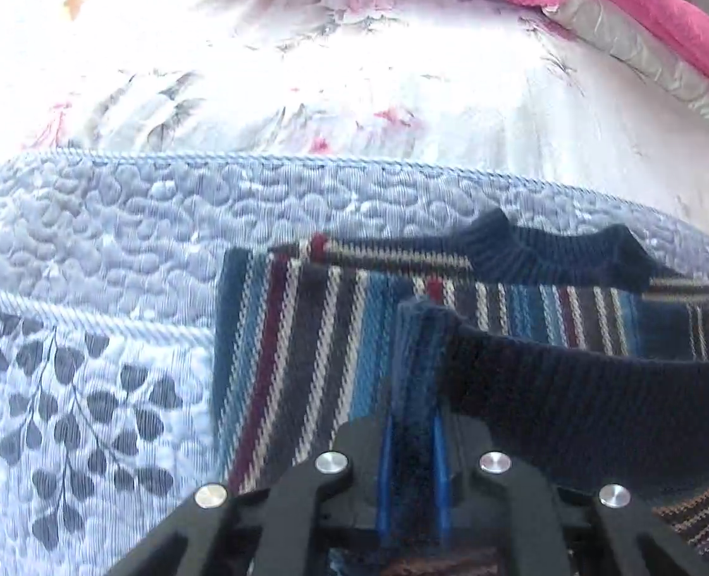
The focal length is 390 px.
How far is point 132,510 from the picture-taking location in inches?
7.97

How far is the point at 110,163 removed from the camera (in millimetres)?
302

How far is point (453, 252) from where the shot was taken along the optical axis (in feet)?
0.98

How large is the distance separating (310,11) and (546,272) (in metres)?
0.47

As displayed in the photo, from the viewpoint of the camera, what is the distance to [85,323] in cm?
24.7

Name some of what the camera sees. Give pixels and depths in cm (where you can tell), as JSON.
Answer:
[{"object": "striped sweater", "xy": [308, 336]}, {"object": "quilt", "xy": [93, 272], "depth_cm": 26.7}]

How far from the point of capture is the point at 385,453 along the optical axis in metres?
0.09

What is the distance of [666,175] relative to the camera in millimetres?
416

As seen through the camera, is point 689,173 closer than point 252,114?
No

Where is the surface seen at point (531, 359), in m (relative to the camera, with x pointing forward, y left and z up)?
(0.117, -0.057, -0.023)

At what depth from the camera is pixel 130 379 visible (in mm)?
242

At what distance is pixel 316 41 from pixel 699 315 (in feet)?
1.78

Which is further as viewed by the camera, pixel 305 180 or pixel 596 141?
pixel 596 141

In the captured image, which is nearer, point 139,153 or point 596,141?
point 139,153

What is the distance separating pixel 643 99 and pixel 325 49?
0.56 m

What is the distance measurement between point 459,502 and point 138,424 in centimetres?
24.0

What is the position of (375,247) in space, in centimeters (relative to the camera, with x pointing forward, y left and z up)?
(29.7, -1.6, 3.1)

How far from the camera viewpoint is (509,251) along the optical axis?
30.4cm
